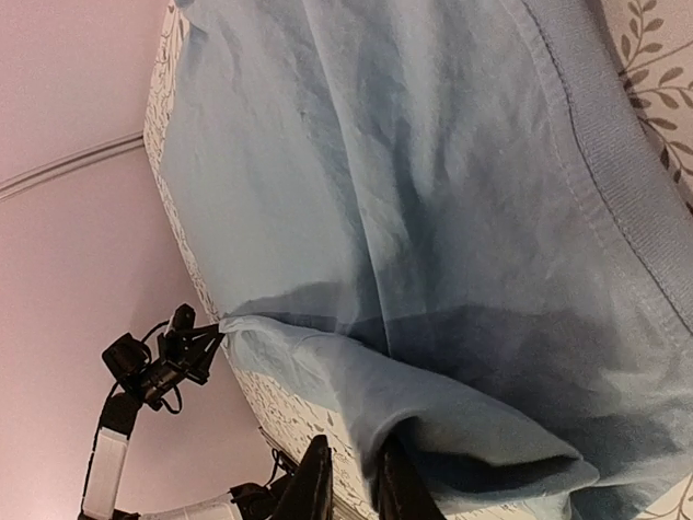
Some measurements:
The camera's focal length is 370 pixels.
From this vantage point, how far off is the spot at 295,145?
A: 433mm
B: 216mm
B

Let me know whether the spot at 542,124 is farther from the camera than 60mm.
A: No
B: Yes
B

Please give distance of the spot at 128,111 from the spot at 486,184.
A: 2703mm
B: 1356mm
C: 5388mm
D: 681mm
D

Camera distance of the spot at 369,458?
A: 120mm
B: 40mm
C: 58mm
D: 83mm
D

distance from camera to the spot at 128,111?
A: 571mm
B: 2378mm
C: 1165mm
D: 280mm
A

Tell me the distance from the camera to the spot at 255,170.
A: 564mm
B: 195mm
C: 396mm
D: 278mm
D

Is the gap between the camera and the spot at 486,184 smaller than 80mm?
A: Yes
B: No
B

